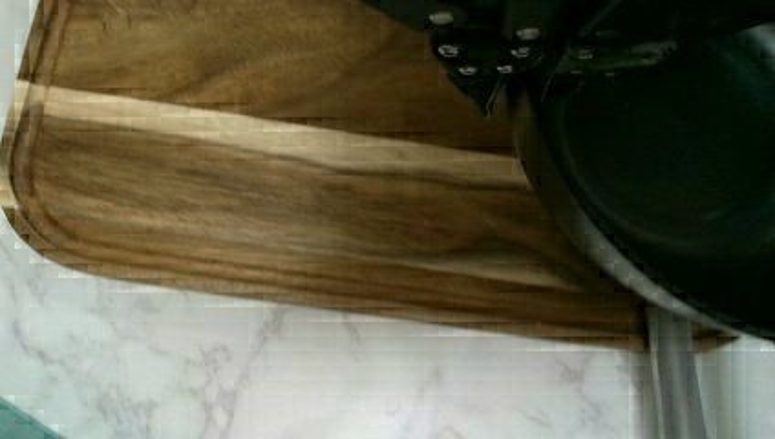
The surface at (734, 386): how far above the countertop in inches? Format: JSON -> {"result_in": 0.0}
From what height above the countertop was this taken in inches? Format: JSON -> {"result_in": 11.3}
